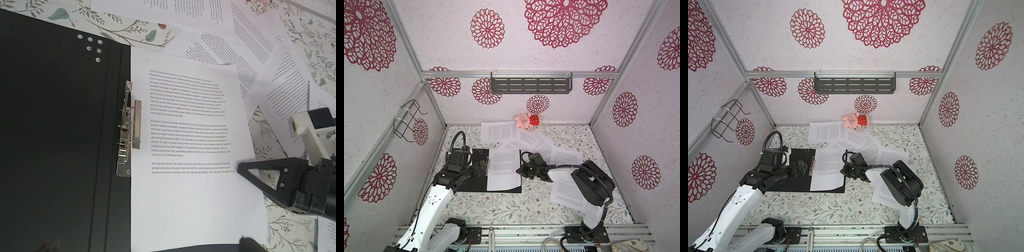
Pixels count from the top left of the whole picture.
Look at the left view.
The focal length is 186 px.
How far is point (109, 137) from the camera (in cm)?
27.2
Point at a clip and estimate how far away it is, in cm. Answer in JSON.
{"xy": [128, 128], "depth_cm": 27.4}
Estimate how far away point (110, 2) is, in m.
0.32
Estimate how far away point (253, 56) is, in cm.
40.7
